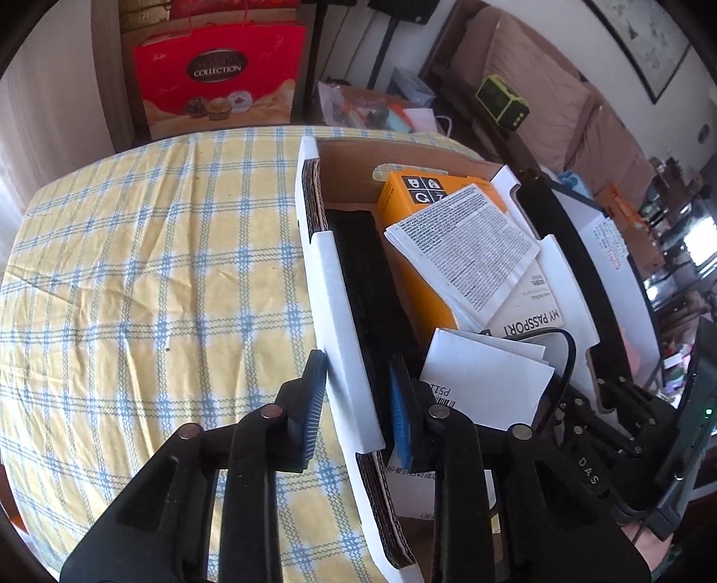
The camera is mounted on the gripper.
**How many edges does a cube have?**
A cube has twelve edges.

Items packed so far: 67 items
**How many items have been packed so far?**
So far, 67 items have been packed.

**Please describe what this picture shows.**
The picture shows a black two-jawed gripper at the side wall of an open box holding papers and other items, on a table with a checked cloth in a cluttered room.

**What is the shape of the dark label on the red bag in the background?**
The dark label is oval.

**Looking at this photo, is the orange carton at (424, 299) or the red gift bag at (220, 76) farther from where the picture was taken?**
red gift bag

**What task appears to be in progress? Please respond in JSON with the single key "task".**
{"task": "handling an open cardboard box of items with grippers"}

